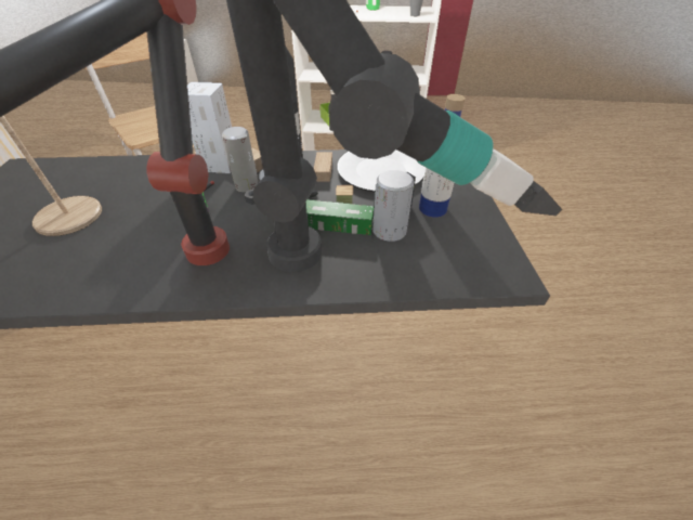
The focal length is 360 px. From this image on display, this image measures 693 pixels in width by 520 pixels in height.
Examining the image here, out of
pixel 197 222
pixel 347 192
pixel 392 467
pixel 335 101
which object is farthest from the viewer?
pixel 392 467

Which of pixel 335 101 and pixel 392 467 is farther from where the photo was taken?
pixel 392 467

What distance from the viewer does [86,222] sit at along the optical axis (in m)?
0.717

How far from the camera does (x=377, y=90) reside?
0.308 metres

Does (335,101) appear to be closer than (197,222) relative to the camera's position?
Yes

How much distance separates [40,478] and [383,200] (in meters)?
1.391

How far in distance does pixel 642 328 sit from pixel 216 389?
1.769 metres

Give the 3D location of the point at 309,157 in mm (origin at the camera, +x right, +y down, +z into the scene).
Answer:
(-96, -264, 922)

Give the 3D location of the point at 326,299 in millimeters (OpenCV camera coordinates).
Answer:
(-33, 65, 589)

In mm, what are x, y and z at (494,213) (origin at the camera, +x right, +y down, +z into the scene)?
(311, -97, 752)

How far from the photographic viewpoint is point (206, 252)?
622 millimetres

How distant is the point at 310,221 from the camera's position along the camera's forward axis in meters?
0.703

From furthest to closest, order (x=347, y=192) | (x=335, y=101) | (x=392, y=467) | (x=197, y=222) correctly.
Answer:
(x=392, y=467), (x=347, y=192), (x=197, y=222), (x=335, y=101)

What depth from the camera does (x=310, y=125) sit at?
2247mm

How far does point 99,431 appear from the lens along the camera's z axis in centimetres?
122.5

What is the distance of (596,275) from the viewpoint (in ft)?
5.707

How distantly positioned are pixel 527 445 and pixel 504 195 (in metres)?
1.137

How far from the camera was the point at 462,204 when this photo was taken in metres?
0.777

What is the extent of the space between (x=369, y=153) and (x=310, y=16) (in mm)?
131

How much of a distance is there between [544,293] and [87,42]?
2.351 ft

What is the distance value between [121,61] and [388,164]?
177.2cm

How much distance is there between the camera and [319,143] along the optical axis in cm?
271.4
